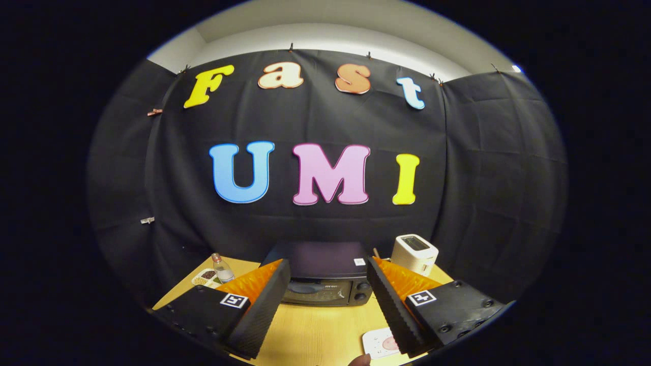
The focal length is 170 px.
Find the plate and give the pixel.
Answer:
(379, 342)

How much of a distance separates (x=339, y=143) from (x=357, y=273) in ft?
2.046

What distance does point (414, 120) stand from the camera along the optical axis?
2.645 feet

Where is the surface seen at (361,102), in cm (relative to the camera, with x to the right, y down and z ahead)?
(16.2, -52.3, 75.1)

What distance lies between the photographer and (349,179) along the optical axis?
0.766 m

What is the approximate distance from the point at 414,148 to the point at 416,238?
1.795 feet

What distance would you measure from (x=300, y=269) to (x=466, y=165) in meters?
1.095

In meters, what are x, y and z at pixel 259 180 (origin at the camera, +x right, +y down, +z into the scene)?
(-0.320, -0.046, 0.702)

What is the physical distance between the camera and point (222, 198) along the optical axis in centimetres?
68.0

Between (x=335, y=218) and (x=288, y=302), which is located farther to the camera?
(x=335, y=218)

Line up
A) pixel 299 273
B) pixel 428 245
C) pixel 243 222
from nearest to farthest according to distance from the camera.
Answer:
1. pixel 299 273
2. pixel 428 245
3. pixel 243 222

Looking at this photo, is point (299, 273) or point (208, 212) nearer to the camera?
point (299, 273)

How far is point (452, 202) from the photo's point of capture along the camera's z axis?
858mm

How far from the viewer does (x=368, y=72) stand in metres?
0.751

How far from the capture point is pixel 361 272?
0.394 m

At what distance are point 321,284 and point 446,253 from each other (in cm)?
99.0

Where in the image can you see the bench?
(315, 330)

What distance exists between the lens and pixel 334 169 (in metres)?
0.750

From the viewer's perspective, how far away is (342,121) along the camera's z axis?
29.43 inches
